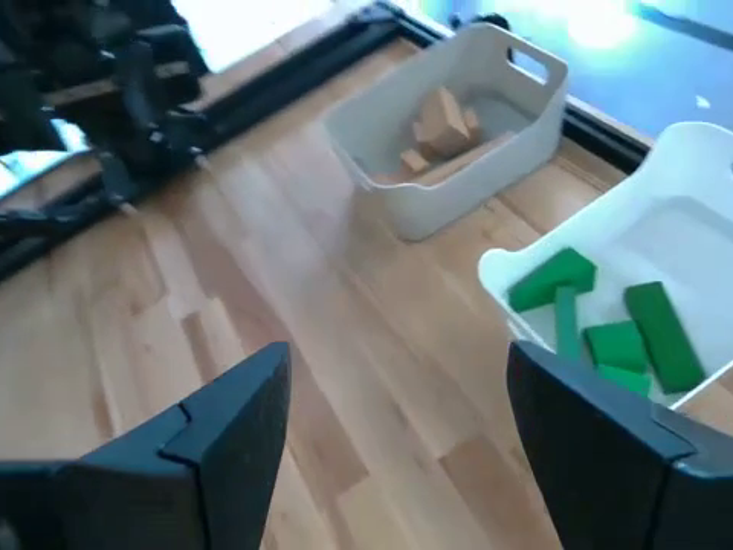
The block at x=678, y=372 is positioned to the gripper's right.
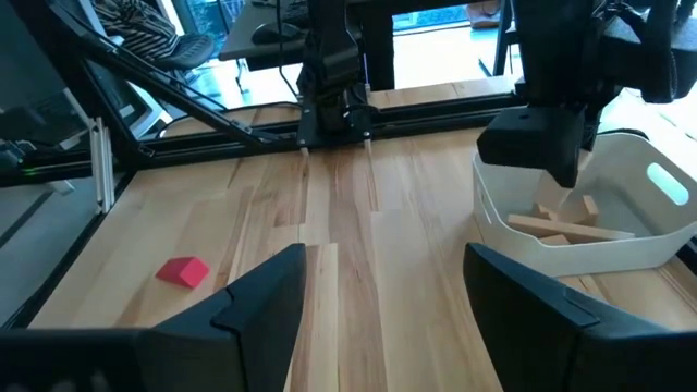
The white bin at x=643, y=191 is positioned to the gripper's right.
